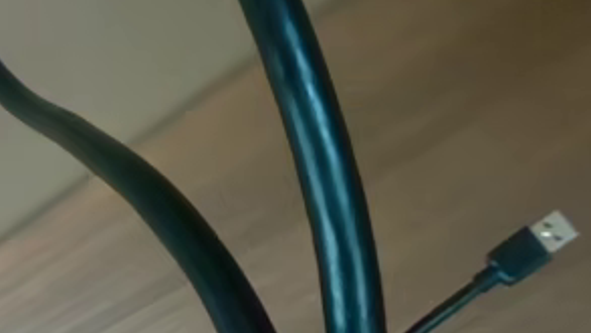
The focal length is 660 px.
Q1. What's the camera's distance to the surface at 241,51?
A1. About 489 millimetres.

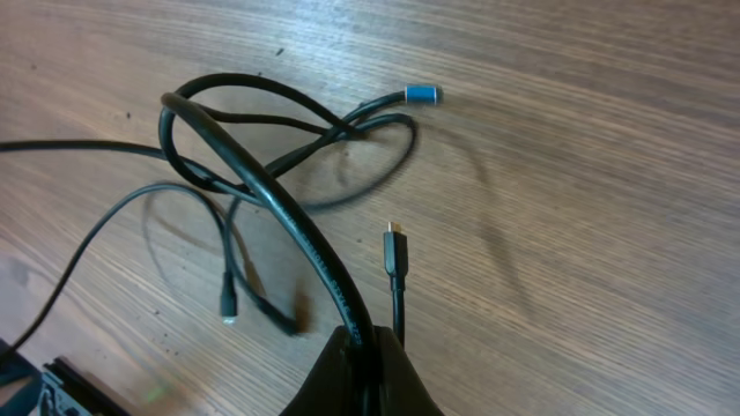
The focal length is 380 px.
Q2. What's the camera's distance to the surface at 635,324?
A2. About 214 millimetres.

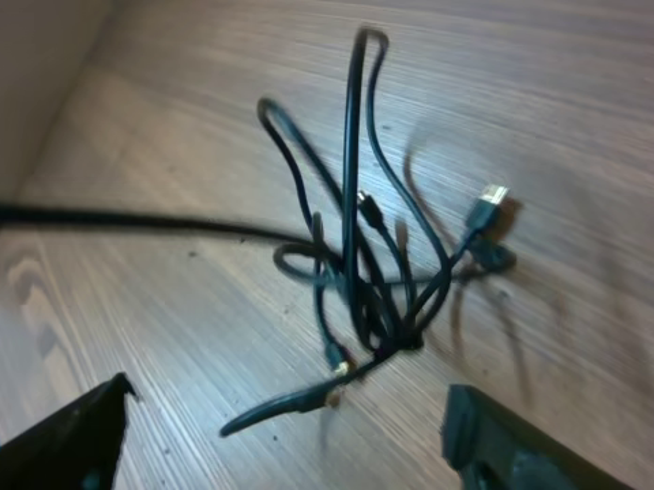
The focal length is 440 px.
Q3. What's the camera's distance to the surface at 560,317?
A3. About 265 millimetres.

